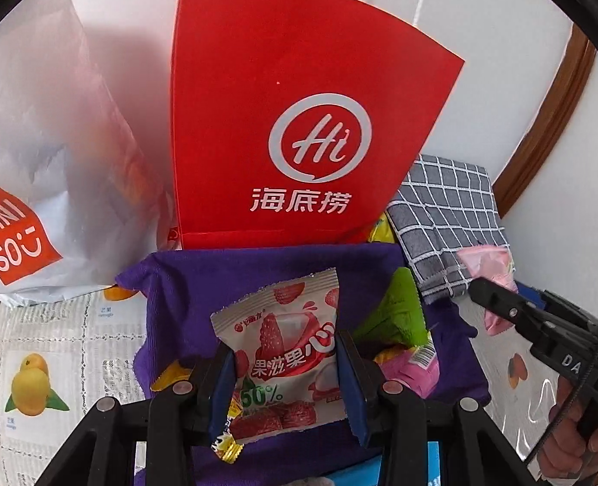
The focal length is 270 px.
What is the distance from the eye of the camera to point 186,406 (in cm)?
6.4

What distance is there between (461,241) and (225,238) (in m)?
0.34

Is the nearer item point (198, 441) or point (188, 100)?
point (198, 441)

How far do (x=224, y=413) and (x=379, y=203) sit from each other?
25.8cm

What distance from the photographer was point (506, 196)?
517 millimetres

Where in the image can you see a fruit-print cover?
(45, 359)

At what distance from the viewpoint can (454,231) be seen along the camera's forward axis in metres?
0.36

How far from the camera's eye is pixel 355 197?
0.26m

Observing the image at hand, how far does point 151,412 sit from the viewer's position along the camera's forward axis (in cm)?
5.6

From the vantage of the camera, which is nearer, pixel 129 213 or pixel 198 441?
pixel 198 441

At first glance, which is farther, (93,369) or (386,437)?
(93,369)

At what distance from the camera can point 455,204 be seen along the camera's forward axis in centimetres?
40.9

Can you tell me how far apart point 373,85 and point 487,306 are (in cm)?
17.4

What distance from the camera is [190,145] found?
0.557 ft

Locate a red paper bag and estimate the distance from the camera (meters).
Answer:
(291,113), 0.172 meters

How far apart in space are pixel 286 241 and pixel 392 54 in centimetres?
20.9

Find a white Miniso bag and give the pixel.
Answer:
(32, 164)

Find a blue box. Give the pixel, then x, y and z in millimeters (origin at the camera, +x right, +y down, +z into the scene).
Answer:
(356, 482), at (42, 158, 120)

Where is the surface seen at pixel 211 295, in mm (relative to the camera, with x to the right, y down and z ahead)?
(-86, 50, 247)

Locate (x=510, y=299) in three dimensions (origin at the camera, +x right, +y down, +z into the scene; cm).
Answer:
(13.6, 3.1, 12.6)

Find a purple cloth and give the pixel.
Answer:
[188,281]

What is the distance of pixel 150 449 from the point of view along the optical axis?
4.3 centimetres

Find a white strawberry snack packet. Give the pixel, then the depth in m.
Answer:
(287,337), 0.110 m
